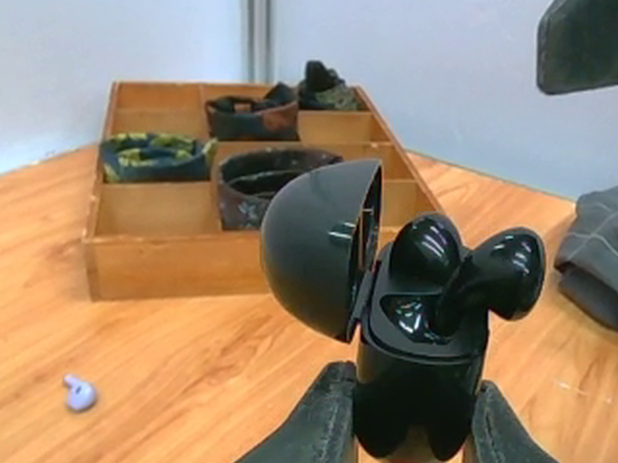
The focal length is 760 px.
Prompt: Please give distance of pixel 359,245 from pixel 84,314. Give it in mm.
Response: Around 449 mm.

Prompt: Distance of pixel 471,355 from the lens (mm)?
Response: 109 mm, roughly.

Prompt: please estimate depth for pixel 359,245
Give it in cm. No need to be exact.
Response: Pixel 359,245 sits about 12 cm away.

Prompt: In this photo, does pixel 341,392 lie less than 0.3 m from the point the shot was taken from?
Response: yes

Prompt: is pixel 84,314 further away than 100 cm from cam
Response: no

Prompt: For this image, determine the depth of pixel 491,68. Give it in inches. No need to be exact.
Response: Depth: 33 in.

